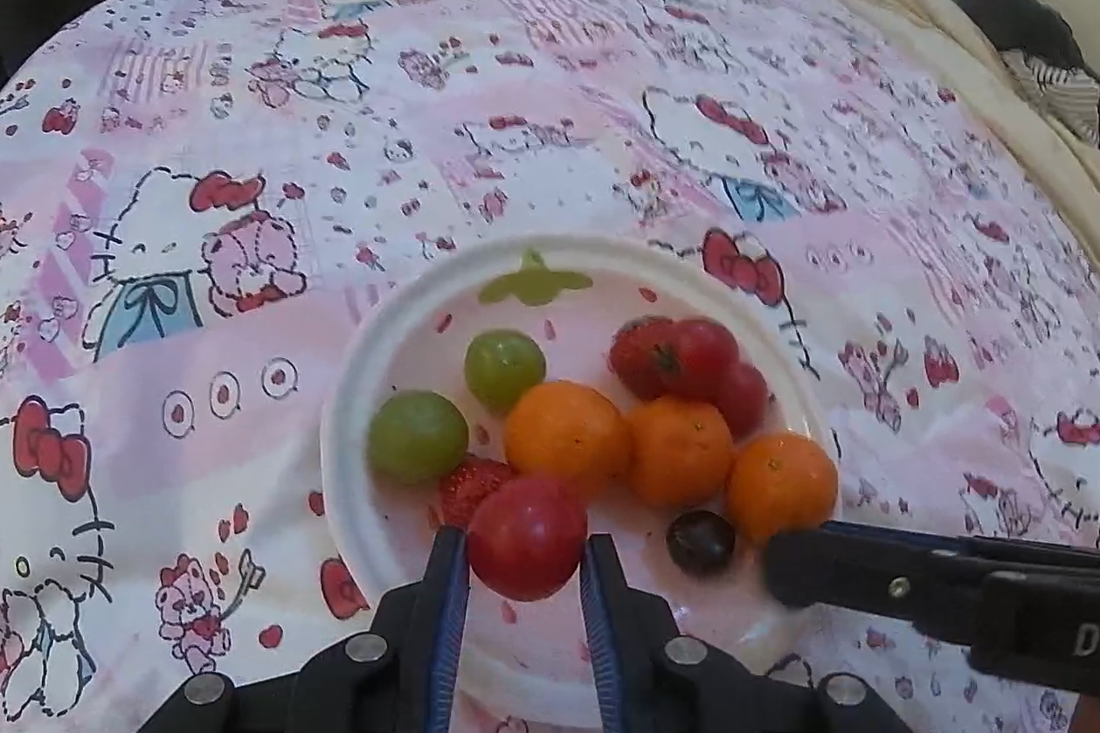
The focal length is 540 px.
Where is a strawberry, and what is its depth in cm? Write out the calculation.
Position in the image: (467, 483)
Edges: (440, 520), (495, 460)
Apparent span = sqrt((495 - 440)^2 + (520 - 460)^2) = 81 px
Physical span ≈ 2.6 cm
Depth = focal length * physical span / apparent span = 540 * 2.6 / 81 = 17.3 cm
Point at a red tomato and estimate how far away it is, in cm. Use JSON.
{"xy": [528, 537], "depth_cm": 11.4}
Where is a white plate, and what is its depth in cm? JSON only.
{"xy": [359, 392], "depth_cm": 18.4}
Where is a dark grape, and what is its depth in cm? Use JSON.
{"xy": [701, 541], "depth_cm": 18.3}
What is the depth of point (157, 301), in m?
0.184
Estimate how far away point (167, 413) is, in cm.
17.4
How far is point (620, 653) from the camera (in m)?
0.079
